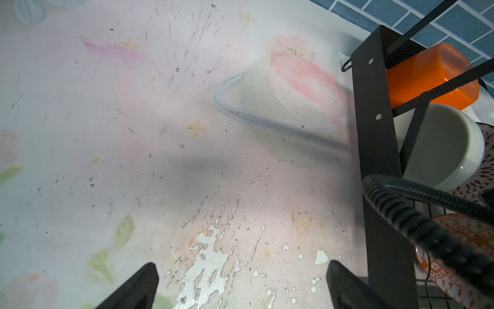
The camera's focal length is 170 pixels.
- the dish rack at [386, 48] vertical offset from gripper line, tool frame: 0.117 meters up.
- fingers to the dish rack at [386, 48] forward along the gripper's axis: 0.245 meters.
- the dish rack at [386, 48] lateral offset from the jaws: 0.219 meters right.
